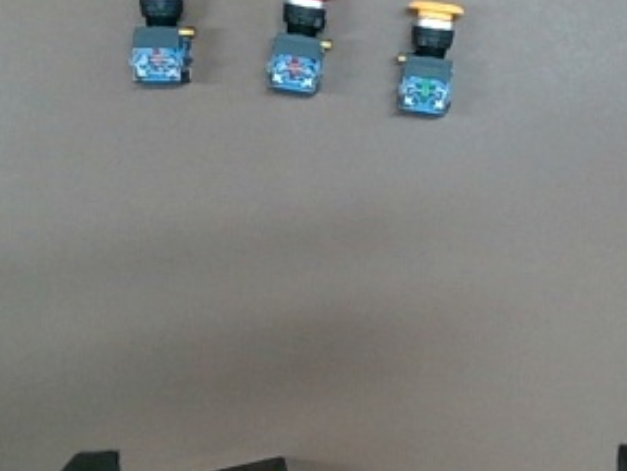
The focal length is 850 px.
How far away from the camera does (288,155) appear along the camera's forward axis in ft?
2.024

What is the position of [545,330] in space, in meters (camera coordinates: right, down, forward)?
(0.170, 0.069, 0.610)

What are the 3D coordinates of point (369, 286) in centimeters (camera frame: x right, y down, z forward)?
(4.2, 3.7, 62.4)

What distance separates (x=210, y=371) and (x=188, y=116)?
0.620 feet

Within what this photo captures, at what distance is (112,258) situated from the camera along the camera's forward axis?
0.648 meters

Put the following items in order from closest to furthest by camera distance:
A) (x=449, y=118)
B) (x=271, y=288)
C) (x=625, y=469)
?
1. (x=625, y=469)
2. (x=449, y=118)
3. (x=271, y=288)

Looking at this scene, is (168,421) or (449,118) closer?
(449,118)

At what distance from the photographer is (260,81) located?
61.1cm

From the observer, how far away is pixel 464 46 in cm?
58.6

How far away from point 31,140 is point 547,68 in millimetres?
379

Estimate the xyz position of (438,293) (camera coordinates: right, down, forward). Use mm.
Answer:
(92, 42, 617)

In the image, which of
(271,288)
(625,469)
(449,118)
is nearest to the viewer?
(625,469)

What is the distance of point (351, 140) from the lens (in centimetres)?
60.8

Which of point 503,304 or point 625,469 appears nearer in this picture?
point 625,469

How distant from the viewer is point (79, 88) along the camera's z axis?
63.1 centimetres

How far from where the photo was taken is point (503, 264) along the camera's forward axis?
0.607 meters

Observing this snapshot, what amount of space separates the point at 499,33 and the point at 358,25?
0.333 feet

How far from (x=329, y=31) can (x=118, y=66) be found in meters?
0.156

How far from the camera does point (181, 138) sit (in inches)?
24.65

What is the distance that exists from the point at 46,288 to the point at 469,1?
375 millimetres

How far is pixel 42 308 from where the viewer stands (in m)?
0.661

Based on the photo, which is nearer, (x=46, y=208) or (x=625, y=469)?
(x=625, y=469)

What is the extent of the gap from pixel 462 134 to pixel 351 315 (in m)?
0.155
